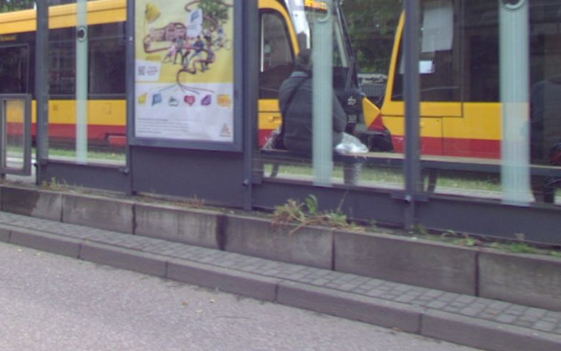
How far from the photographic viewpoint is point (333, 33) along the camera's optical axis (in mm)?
5433

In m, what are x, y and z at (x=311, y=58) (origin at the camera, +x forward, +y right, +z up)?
(5.64, 0.24, 0.88)

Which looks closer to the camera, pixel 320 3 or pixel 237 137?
pixel 320 3

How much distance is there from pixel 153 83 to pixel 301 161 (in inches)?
61.6

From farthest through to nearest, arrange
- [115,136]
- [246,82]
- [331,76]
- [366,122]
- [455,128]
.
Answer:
[115,136]
[366,122]
[455,128]
[246,82]
[331,76]

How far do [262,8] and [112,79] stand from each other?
10.8 m

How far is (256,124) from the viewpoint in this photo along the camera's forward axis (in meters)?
5.91

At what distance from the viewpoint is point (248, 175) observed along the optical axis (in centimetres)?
596

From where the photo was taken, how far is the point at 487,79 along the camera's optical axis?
15.8ft

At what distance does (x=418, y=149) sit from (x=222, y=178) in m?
1.71

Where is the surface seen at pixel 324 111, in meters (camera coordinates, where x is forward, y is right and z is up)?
(5.50, 0.32, 0.47)

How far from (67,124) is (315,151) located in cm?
1103

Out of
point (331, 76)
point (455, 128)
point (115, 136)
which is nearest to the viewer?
point (331, 76)

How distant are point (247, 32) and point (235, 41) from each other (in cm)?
12

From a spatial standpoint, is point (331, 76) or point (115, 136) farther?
point (115, 136)

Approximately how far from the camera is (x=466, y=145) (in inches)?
429

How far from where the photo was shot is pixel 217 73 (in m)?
6.01

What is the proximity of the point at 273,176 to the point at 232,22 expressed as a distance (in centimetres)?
128

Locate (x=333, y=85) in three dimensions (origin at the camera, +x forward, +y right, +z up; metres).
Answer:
(5.47, 0.38, 0.65)

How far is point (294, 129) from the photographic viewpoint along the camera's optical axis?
5.73m

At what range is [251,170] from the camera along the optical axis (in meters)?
5.91

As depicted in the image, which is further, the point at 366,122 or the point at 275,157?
the point at 366,122

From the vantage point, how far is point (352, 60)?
17.6 feet
